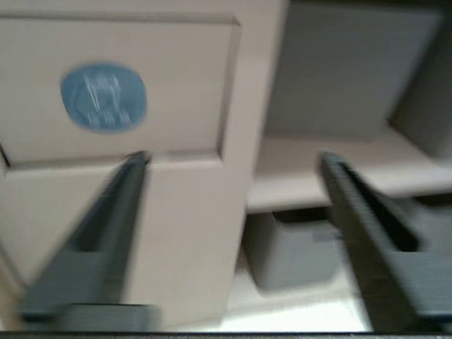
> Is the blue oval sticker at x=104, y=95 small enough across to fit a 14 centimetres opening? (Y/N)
Y
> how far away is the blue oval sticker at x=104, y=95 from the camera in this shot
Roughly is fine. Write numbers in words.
thirty-eight centimetres
